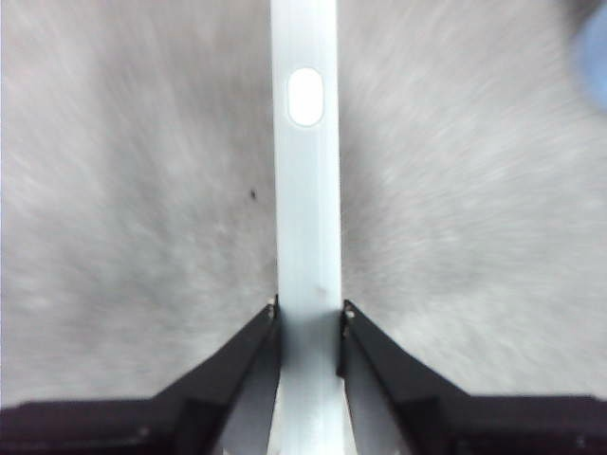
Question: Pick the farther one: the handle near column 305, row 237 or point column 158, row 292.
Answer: point column 158, row 292

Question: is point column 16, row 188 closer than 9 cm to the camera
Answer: nope

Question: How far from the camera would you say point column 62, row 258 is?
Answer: 19.2 cm

